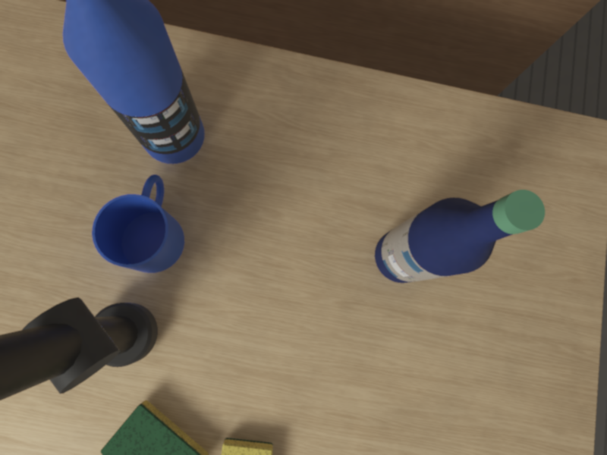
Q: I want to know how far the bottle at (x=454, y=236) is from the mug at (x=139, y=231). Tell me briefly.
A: 40.7 cm or so.
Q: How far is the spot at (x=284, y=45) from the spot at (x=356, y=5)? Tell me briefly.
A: Somewhere around 24.8 cm.
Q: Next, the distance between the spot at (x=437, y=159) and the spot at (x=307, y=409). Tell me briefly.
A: Somewhere around 39.4 cm.
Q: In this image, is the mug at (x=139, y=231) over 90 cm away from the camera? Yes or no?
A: No
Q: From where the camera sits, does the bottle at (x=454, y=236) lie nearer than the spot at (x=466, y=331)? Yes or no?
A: Yes
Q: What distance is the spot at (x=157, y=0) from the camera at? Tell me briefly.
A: Somewhere near 102.4 cm.
